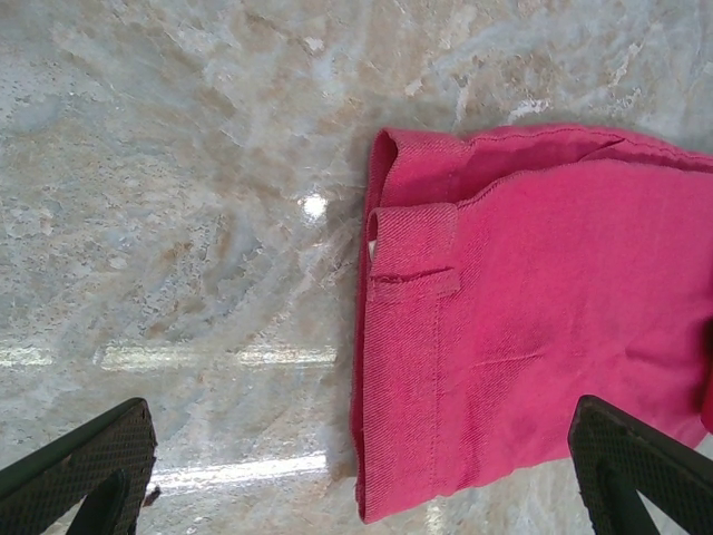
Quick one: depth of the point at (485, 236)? Approximately 228 mm.
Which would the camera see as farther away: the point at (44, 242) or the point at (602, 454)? The point at (44, 242).
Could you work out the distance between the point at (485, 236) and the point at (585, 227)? Approximately 89 mm.
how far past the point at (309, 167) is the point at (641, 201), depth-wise Approximately 99 mm.
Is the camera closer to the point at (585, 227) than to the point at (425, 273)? Nope.
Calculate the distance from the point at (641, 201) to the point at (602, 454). Approximately 274 mm.
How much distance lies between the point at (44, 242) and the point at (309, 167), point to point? Approximately 107 mm.
